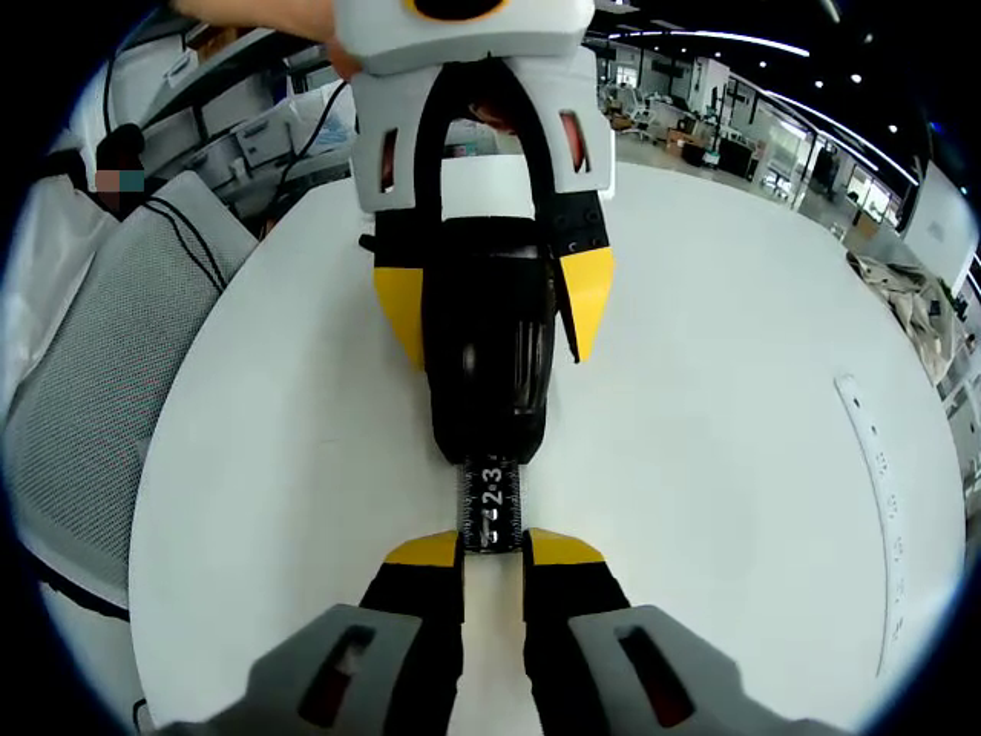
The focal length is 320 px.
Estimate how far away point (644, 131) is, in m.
3.28
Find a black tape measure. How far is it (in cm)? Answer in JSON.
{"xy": [488, 479], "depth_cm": 11.8}
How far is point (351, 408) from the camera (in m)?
0.16
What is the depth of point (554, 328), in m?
0.11
